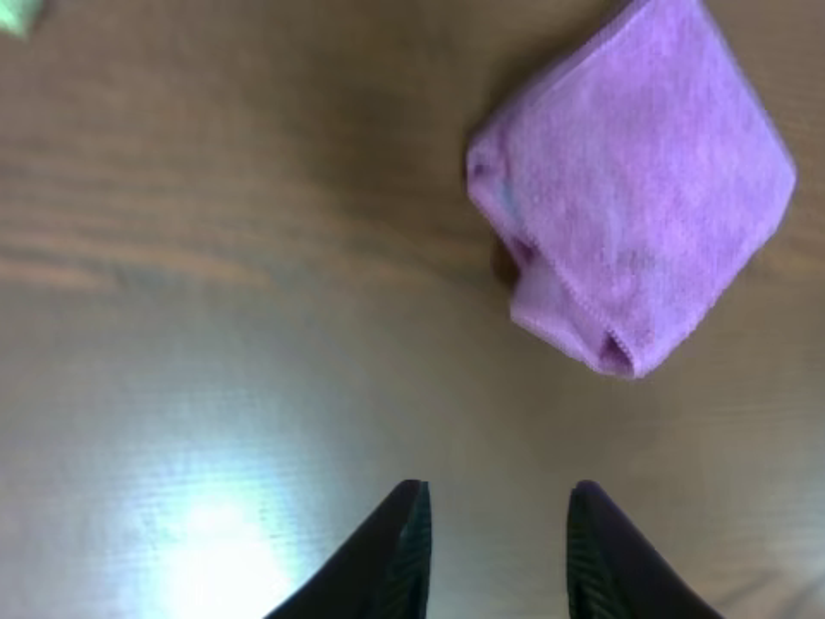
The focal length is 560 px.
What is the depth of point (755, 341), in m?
0.33
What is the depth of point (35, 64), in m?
0.21
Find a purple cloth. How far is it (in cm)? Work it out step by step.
Pixel: (633, 171)
Opposite edges: (539, 79), (717, 295)
Apparent span = sqrt((717 - 539)^2 + (295 - 79)^2) = 280 px
Actual span ≈ 12.9 cm
Distance from the camera = focal length * actual span / apparent span = 560 * 12.9 / 280 = 25.8 cm
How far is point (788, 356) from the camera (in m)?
0.34
